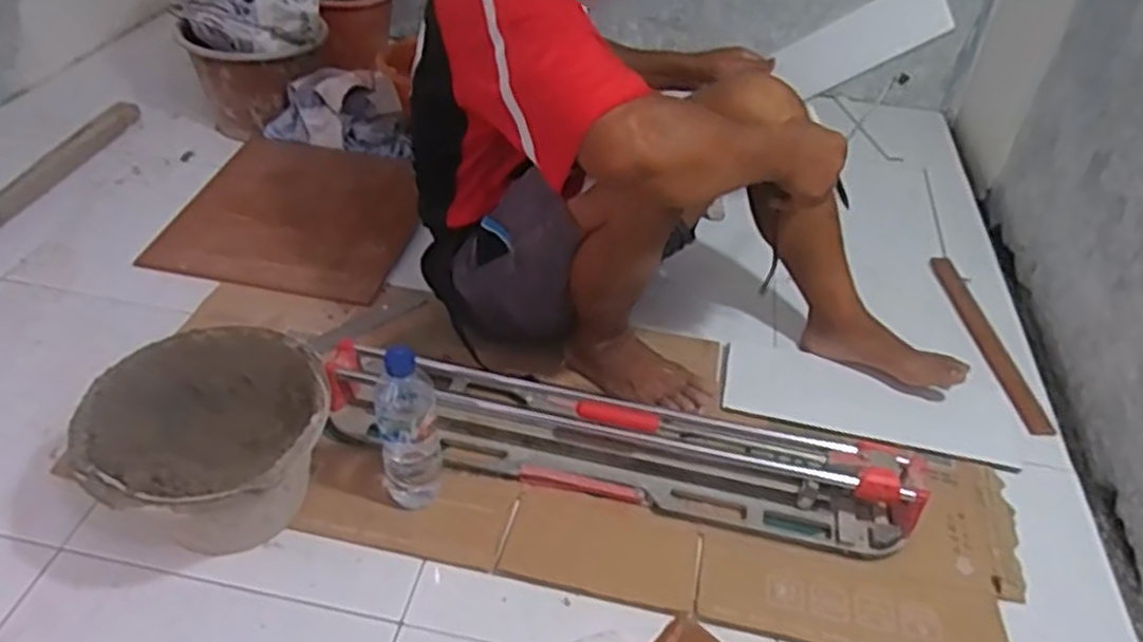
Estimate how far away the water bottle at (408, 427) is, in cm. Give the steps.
Opposite edges: (396, 345), (417, 509)
Actual size: about 19.0 cm
Apparent size = sqrt((417 - 396)^2 + (509 - 345)^2) = 165 px
Focal length: about 790 px
Depth = focal length * actual size / apparent size = 790 * 19.0 / 165 = 91.0 cm
